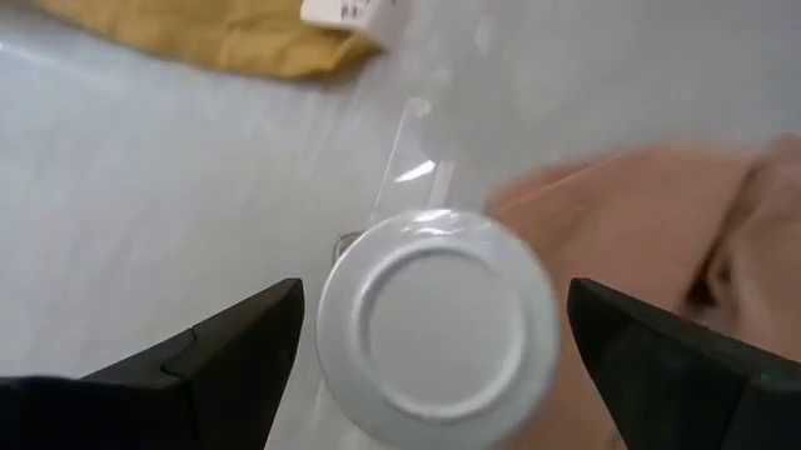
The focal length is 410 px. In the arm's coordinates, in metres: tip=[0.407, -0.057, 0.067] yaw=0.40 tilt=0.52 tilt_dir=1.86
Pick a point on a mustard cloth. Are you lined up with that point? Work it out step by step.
Mustard cloth: pixel (245, 36)
Spot straight below the gripper: (440, 299)
Gap right in the image ≈ -0.078 m
Gap up in the image ≈ 0.118 m
Image right, in the arm's axes = (cos(yaw), sin(yaw)) = (cos(0.40), sin(0.40)) = (0.921, 0.389)
Image up, in the arm's axes = (-sin(yaw), cos(yaw)) = (-0.389, 0.921)
Move = gap right × image right + gap up × image up = -0.078 × (0.921, 0.389) + 0.118 × (-0.389, 0.921) = (-0.118, 0.078) m
New position = tip + move = (0.407, -0.057) + (-0.118, 0.078) = (0.289, 0.021) m
Length of the move = √((-0.118)² + 0.078²) = 0.141 m
Lined up (within 0.02 m)? 0.141 ≥ 0.02, so no
